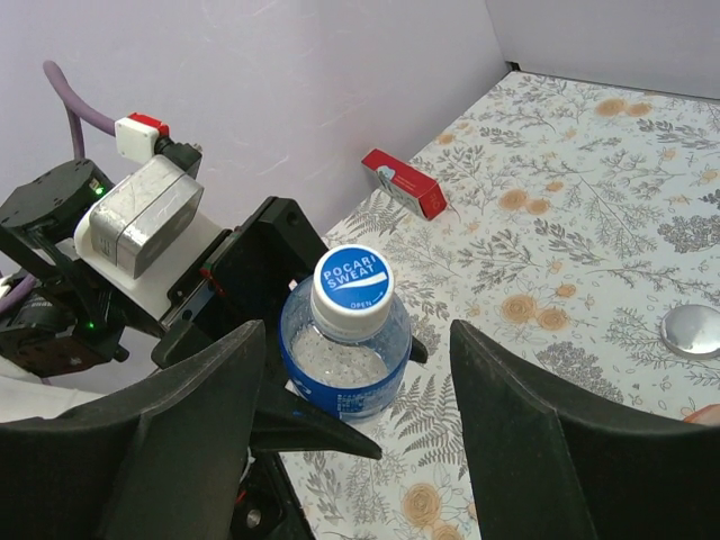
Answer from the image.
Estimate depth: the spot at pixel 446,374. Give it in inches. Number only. 20.0
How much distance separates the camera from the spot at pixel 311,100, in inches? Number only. 27.8
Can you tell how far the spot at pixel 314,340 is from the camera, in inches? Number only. 7.2
